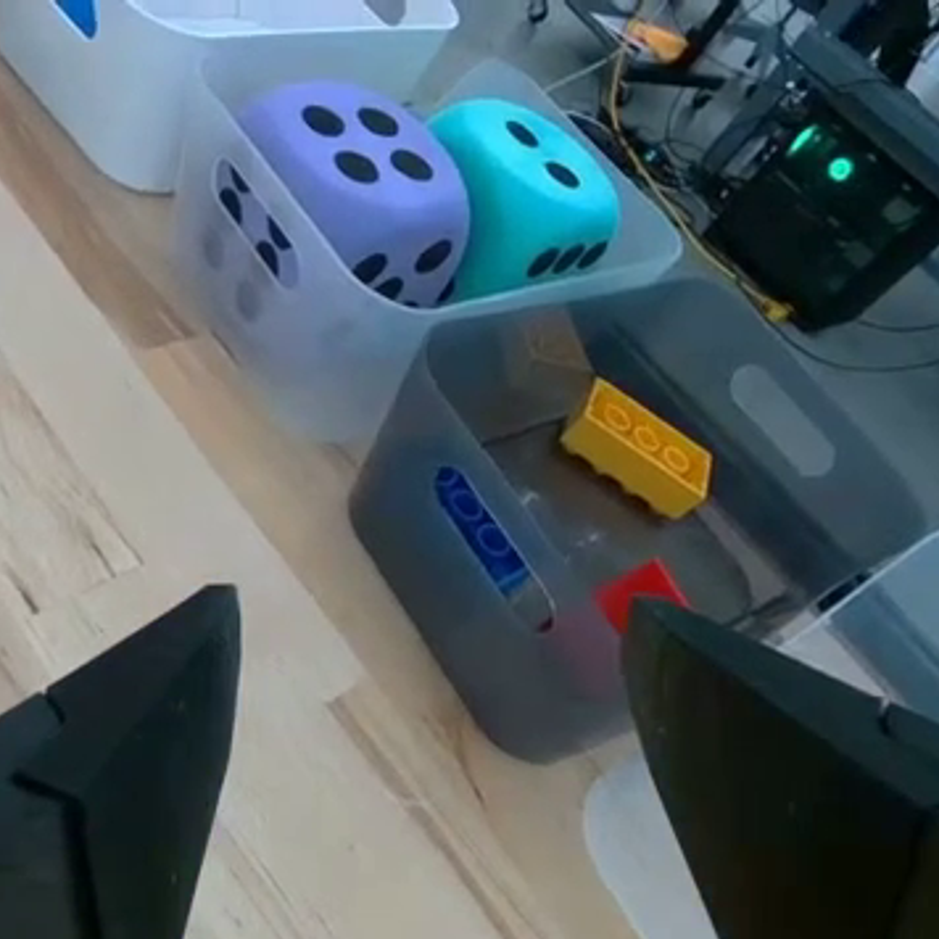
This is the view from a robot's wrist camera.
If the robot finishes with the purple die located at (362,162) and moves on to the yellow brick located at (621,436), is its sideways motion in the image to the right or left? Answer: Right.
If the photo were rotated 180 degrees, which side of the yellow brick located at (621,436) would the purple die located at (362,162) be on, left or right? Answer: Right.
